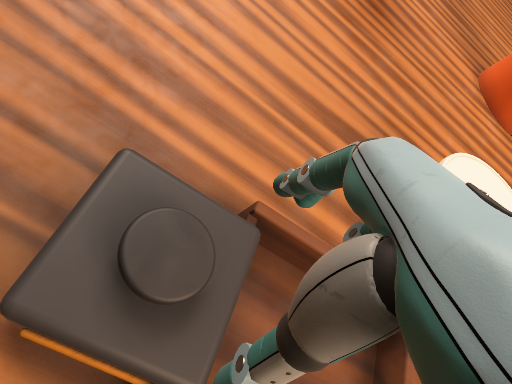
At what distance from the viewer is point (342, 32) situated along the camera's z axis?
26.66 inches

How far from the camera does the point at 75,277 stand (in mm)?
229

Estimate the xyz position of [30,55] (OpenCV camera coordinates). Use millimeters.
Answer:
(-225, -136, 338)

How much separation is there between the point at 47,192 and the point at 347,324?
11.59 inches

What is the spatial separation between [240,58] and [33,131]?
0.960 ft

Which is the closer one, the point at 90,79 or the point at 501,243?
the point at 501,243

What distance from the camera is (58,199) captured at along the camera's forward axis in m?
0.30

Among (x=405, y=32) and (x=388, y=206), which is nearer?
(x=388, y=206)

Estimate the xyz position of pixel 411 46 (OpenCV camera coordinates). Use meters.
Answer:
(0.378, -0.354, 0.825)

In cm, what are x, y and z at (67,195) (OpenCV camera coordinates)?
(-17.1, 0.3, 30.7)

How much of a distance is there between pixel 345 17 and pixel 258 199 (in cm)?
50.9

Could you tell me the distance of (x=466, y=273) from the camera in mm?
71

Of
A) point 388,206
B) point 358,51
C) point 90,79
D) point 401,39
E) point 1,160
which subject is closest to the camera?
point 388,206

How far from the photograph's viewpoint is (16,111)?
31.2cm

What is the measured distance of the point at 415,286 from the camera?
0.08 m

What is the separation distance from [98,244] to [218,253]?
0.309 feet

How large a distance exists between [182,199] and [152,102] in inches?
6.20

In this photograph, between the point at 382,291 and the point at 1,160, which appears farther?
the point at 1,160

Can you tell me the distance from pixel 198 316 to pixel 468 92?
0.95 m

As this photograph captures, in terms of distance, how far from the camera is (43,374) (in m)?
0.25

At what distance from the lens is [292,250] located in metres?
0.37

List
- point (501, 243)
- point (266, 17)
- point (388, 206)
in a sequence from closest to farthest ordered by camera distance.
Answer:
point (501, 243) → point (388, 206) → point (266, 17)

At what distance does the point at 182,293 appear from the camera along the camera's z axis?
0.765 feet
